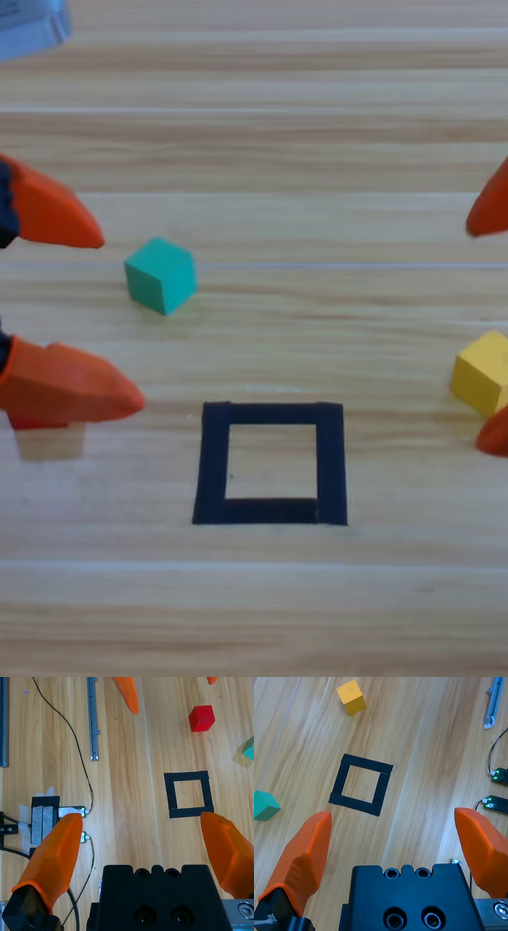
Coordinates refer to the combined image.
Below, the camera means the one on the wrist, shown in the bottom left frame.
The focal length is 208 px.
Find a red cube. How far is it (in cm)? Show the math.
Position in the image: (200, 719)
Edge pixels: (200, 705), (203, 731)
Apparent size = √((203 − 200)² + (731 − 705)²) = 26 px
Real size ≈ 5.6 cm
Distance from the camera = focal length × real size ÷ apparent size = 208 × 5.6 ÷ 26 = 44.8 cm
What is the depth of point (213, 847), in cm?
13.2
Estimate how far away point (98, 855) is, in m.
0.422
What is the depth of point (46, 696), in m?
0.467
